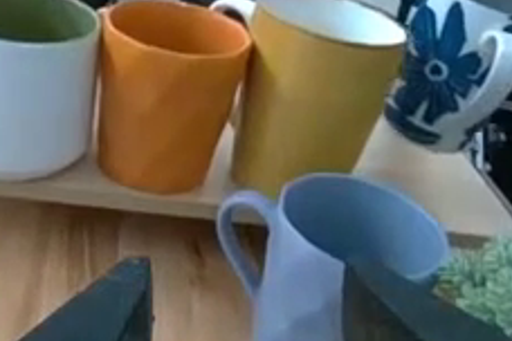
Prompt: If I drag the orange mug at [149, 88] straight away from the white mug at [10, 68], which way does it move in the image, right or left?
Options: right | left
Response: right

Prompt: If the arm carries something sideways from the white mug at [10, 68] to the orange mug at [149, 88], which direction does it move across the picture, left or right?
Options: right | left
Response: right

